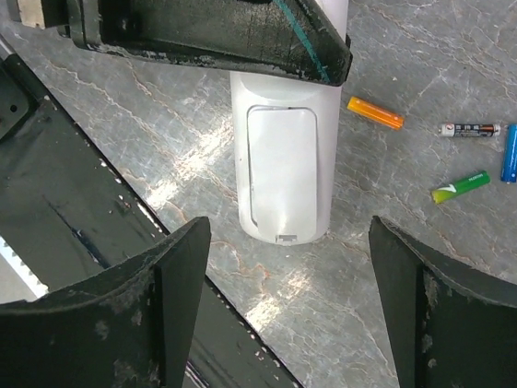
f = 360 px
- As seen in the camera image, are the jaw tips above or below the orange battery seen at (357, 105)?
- The jaw tips appear below the orange battery seen at (357, 105) in the camera image.
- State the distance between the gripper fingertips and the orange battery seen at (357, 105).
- Around 152 mm, I'd say.
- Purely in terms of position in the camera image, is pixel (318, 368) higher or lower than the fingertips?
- In the camera image, pixel (318, 368) appears lower than the fingertips.
